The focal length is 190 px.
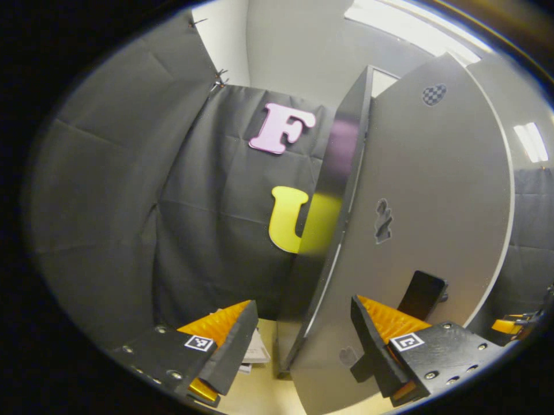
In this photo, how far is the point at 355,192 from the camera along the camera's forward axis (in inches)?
12.29

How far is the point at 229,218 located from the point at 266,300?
51.3 cm

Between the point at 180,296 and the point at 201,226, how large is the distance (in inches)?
18.14

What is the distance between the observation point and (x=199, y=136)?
0.87 m

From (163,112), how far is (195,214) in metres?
0.59

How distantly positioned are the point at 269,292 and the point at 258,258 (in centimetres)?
21.6

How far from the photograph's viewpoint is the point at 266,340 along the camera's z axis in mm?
582

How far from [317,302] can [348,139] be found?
402 millimetres

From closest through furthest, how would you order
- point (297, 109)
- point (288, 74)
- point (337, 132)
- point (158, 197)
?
point (337, 132)
point (158, 197)
point (297, 109)
point (288, 74)

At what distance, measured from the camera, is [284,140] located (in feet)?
3.03

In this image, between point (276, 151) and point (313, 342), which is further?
point (276, 151)

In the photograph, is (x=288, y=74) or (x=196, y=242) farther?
(x=288, y=74)

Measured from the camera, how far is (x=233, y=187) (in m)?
0.88

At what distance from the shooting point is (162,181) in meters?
0.76

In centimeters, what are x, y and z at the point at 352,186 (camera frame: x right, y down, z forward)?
(13.5, -4.4, 31.0)

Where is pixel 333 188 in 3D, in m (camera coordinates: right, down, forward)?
(0.124, -0.049, 0.392)

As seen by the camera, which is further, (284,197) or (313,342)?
(284,197)

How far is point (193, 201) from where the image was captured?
0.83 meters

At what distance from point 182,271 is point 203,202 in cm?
41.5

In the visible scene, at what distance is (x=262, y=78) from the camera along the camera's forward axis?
2022 millimetres

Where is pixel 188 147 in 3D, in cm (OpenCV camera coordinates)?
(-48.0, -35.4, 85.0)

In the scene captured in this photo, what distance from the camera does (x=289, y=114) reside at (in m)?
0.93

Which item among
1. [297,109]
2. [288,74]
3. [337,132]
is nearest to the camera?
[337,132]
